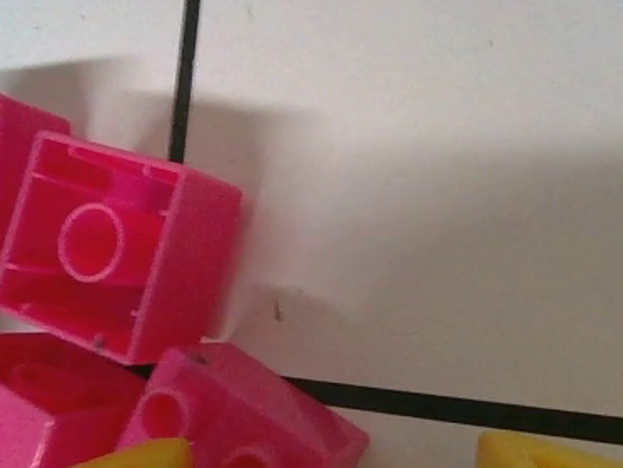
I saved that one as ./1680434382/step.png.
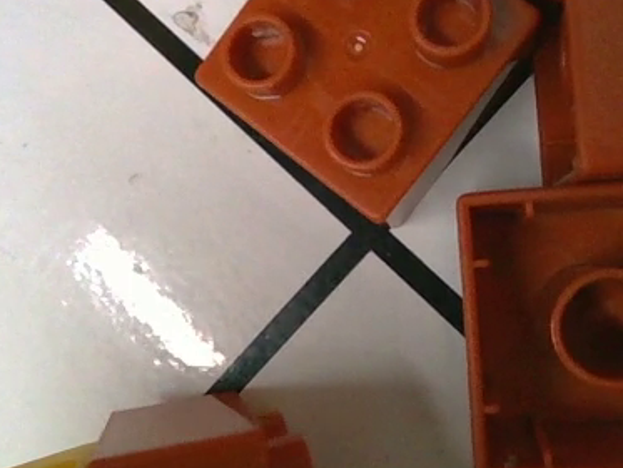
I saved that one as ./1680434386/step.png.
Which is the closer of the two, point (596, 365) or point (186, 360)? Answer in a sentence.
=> Point (596, 365) is the nearer one.
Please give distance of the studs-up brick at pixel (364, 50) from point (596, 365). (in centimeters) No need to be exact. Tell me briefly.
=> Close to 5 centimeters.
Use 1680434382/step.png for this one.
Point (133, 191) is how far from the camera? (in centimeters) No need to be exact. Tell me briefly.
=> Roughly 12 centimeters.
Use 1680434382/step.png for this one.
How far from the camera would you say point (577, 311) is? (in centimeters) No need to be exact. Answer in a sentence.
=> It's roughly 10 centimeters from the lens.
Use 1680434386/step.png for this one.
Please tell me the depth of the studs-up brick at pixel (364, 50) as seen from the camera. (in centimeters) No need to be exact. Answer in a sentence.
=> It's 8 centimeters away.
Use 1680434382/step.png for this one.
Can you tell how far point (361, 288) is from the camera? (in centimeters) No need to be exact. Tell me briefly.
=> Depth: 11 centimeters.
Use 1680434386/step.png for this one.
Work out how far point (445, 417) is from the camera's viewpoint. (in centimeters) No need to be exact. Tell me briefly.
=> Around 10 centimeters.
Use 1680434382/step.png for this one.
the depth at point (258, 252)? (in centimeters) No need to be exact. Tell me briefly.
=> Roughly 12 centimeters.
